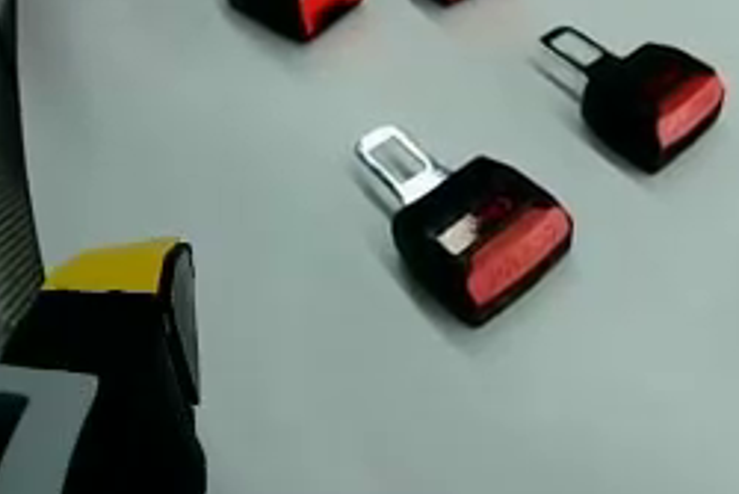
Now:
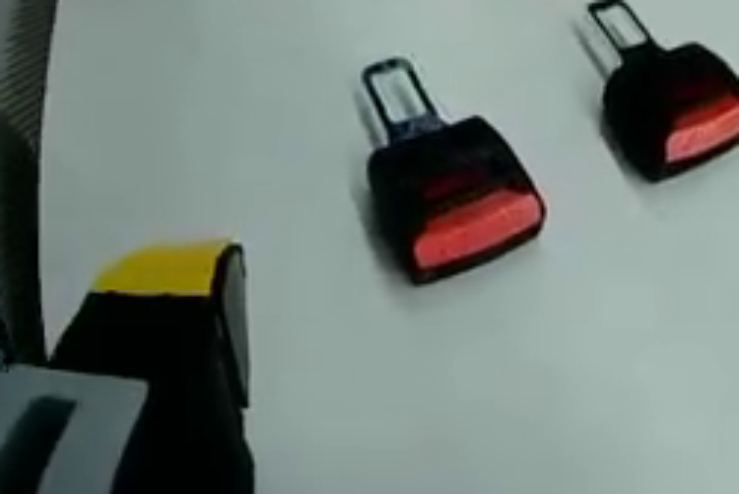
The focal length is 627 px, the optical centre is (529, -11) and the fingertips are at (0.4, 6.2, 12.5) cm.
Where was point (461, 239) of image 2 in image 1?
[505, 267]
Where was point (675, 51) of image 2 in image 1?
[631, 56]
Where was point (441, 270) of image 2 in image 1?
[494, 305]
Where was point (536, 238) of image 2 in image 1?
[569, 250]
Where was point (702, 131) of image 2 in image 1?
[682, 113]
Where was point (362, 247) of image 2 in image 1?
[408, 304]
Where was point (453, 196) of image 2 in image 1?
[485, 232]
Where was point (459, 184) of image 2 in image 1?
[486, 220]
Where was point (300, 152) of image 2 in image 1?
[318, 234]
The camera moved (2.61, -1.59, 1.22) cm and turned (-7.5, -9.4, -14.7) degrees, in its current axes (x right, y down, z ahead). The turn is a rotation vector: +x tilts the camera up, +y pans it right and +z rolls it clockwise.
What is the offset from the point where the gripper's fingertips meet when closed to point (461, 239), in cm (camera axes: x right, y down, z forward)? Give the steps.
Same point in image 1: (505, 267)
Lens distortion: large, but it mostly cancels out here
With the camera's turn undone = (505, 267) rotated by (7.5, 9.4, 14.7) degrees = (549, 173)
Parallax in x = 549 - 461 = 88 px
Pixels from centre = 549 - 529 = 20 px
Depth = (focal length * move right - pixels from centre * move ahead) / parallax = (627 * 2.61 - 20 * 1.22) / 88 = (1636.47 - 24.4) / 88 = 1612.07 / 88 = 18.3 cm
Right of the camera: about -2.1 cm
Down from the camera: about 7.8 cm
Offset = (right, down, depth) - fingertips = (-2.1, 7.8, 18.3) - (0.4, 6.2, 12.5) = (-2.5, 1.6, 5.8) cm
If I closed now, would that point be between the fingertips? no
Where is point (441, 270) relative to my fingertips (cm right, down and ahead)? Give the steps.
Same point in image 1: (494, 305)
Lens distortion: large, but it mostly cancels out here
With the camera's turn undone = (494, 305) rotated by (7.5, 9.4, 14.7) degrees = (531, 202)
Parallax in x = 531 - 441 = 90 px
Pixels from centre = 531 - 529 = 2 px
Depth = (focal length * move right - pixels from centre * move ahead) / parallax = (627 * 2.61 - 2 * 1.22) / 90 = (1636.47 - 2.44) / 90 = 1634.03 / 90 = 18.2 cm
Right of the camera: about -2.7 cm
Down from the camera: about 8.9 cm
Offset = (right, down, depth) - fingertips = (-2.7, 8.9, 18.2) - (0.4, 6.2, 12.5) = (-3.1, 2.7, 5.7) cm
If I closed now, would that point be between the fingertips? no
